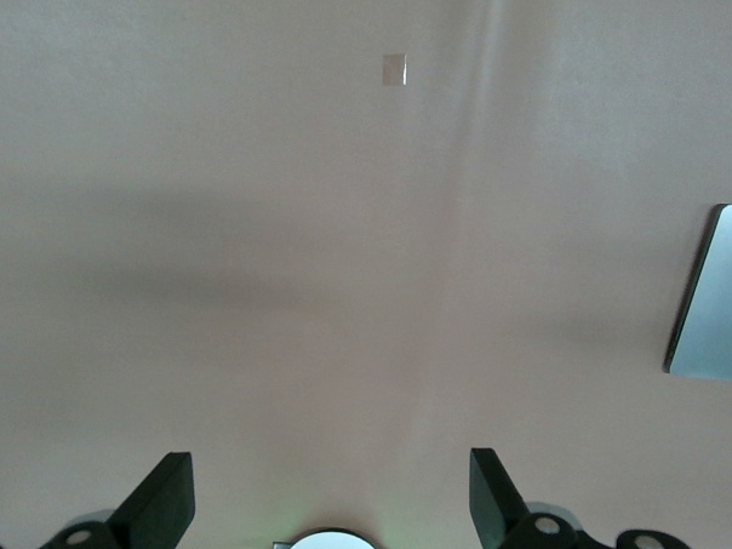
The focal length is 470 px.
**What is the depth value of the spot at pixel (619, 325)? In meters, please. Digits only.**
0.560

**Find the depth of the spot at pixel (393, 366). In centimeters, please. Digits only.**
58.0

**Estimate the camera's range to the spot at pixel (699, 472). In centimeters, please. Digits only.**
62.6

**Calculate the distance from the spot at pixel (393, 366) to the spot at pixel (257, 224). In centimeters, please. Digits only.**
23.6

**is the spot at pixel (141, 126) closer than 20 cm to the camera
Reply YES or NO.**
NO

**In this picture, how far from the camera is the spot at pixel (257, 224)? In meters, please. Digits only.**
0.524

